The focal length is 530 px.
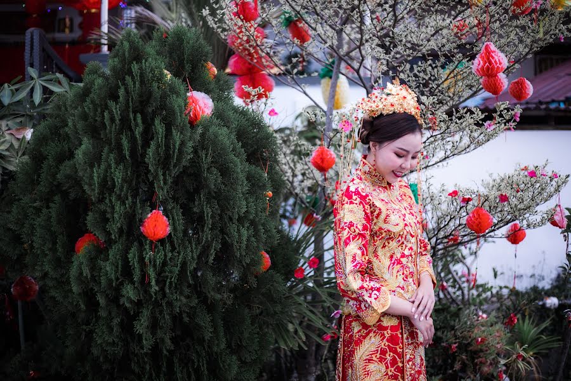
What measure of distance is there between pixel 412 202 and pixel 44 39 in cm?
280

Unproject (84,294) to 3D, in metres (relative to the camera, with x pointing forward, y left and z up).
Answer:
(2.14, 0.81, -0.42)

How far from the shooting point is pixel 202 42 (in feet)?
8.20

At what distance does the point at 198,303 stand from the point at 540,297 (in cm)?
413

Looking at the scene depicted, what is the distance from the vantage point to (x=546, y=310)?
4.96 m

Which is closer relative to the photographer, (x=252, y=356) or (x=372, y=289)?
(x=372, y=289)

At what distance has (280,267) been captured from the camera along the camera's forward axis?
2734 millimetres

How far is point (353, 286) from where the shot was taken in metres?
1.92

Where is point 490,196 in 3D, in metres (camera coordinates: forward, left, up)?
(3.37, -1.31, -0.04)

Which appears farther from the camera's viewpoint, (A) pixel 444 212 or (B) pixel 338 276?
(A) pixel 444 212

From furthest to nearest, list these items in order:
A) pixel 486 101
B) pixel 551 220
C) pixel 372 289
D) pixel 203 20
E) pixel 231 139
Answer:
pixel 486 101 > pixel 203 20 > pixel 551 220 > pixel 231 139 > pixel 372 289

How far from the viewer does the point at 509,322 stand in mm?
4043

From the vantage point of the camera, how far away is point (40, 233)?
218cm

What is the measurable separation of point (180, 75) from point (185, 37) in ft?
0.58

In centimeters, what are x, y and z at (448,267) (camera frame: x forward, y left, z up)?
(414, -128, -61)

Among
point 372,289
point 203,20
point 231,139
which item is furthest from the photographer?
point 203,20

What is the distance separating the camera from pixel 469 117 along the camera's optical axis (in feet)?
10.6

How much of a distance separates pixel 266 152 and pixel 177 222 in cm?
75

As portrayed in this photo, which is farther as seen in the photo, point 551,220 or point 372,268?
point 551,220

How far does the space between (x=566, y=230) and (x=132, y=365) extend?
2.68 meters

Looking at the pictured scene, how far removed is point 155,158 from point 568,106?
199 inches

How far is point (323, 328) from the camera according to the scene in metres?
2.75

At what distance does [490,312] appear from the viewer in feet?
15.4
